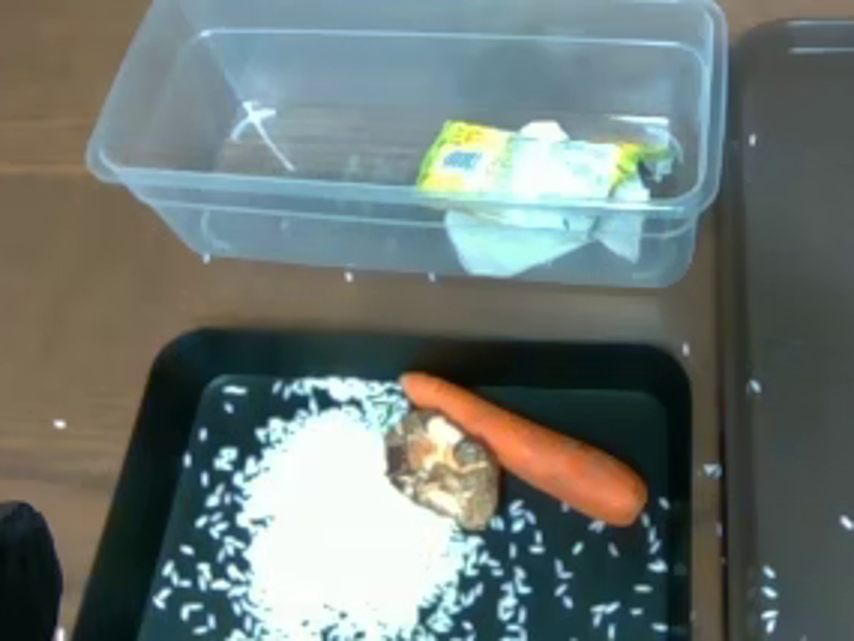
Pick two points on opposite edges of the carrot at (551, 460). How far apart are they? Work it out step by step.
Physical size: about 13.0 cm
Edge pixels: (406, 388), (642, 506)
Size in pixels = sqrt((642 - 406)^2 + (506 - 388)^2) = 264 px
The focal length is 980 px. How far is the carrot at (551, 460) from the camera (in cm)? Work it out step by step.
Depth = focal length * physical size / size in pixels = 980 * 13.0 / 264 = 48.3 cm
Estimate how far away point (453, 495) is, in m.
0.457
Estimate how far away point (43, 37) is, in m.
0.690
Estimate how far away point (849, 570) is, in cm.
43.6
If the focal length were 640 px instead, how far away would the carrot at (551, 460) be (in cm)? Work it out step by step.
Depth = focal length * physical size / size in pixels = 640 * 13.0 / 264 = 31.5 cm
